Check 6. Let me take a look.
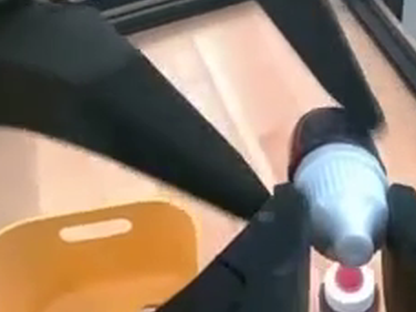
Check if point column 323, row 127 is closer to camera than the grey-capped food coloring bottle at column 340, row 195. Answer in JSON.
{"estimate": false}

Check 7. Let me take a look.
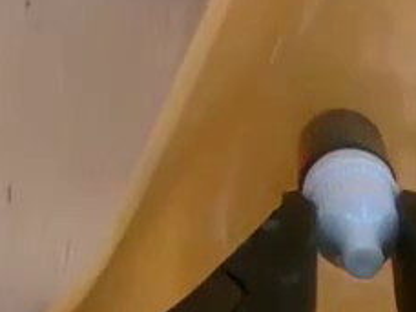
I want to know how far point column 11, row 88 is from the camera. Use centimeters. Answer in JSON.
{"estimate_cm": 14.7}

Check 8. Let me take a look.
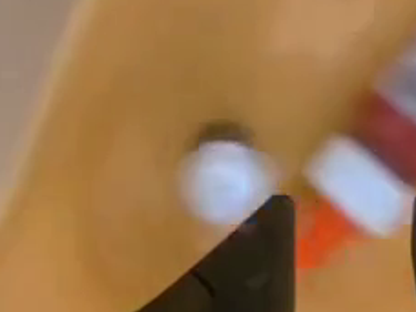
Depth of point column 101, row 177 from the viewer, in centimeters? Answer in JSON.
{"estimate_cm": 16.6}

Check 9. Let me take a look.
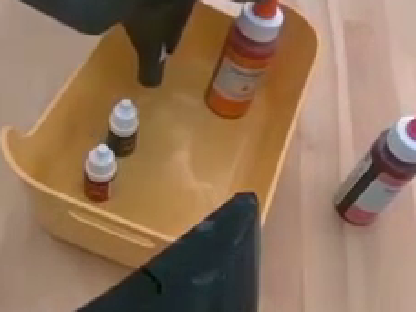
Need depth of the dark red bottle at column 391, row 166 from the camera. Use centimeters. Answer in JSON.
{"estimate_cm": 36.8}

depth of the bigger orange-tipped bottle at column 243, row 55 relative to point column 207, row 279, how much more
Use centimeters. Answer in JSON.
{"estimate_cm": 32.1}

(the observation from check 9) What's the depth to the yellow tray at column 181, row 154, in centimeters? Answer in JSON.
{"estimate_cm": 42.2}

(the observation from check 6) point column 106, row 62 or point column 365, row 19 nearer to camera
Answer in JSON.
{"estimate": "point column 106, row 62"}

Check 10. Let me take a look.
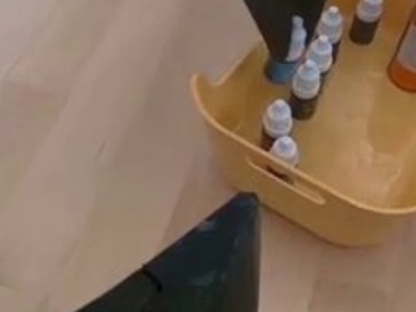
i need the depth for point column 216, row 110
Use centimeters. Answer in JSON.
{"estimate_cm": 35.4}

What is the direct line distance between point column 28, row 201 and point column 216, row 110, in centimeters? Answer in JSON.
{"estimate_cm": 12.5}

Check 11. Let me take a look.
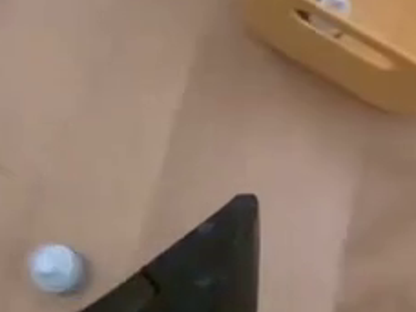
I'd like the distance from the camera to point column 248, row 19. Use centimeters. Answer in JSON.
{"estimate_cm": 27.7}

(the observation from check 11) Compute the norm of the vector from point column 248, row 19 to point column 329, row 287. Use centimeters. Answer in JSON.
{"estimate_cm": 13.1}

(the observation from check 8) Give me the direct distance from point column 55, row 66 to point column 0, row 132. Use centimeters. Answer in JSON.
{"estimate_cm": 2.4}

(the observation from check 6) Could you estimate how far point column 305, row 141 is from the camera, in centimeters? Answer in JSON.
{"estimate_cm": 12.5}

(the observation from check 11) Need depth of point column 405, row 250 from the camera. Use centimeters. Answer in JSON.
{"estimate_cm": 28.2}

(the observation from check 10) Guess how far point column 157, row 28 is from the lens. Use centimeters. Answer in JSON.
{"estimate_cm": 44.4}

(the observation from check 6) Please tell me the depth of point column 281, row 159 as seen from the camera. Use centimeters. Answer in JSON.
{"estimate_cm": 50.2}

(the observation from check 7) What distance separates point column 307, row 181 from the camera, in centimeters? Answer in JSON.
{"estimate_cm": 10.9}

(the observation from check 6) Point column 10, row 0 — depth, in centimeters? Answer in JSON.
{"estimate_cm": 13.6}

